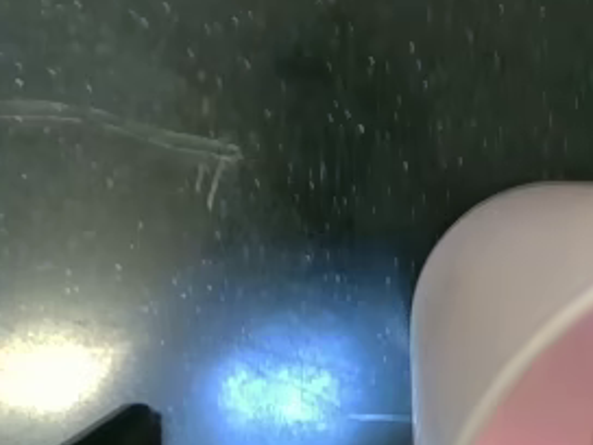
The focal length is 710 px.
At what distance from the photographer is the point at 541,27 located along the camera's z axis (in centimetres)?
14.5

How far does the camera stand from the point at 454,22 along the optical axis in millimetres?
144

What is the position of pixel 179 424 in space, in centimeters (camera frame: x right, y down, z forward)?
(-2.5, 4.5, 15.7)

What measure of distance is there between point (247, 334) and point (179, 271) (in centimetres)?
2.0

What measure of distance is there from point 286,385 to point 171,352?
0.03 metres

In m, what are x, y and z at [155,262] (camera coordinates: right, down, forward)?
(-0.029, 0.009, 0.150)

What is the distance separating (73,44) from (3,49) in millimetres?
13

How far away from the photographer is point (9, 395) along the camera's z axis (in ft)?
0.51

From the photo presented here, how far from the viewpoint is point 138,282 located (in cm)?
15.1

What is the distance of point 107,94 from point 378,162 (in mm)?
56

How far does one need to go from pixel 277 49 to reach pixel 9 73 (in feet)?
0.17

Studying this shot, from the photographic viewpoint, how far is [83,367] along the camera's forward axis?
15.4 cm

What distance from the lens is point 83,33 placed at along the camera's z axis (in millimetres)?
142

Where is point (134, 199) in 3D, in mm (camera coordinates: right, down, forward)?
(-33, -5, 148)

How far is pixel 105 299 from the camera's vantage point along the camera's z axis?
0.15 meters

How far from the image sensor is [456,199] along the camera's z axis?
0.493 feet

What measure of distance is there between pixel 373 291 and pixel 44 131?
7.5 cm

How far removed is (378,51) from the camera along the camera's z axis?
14.5 cm
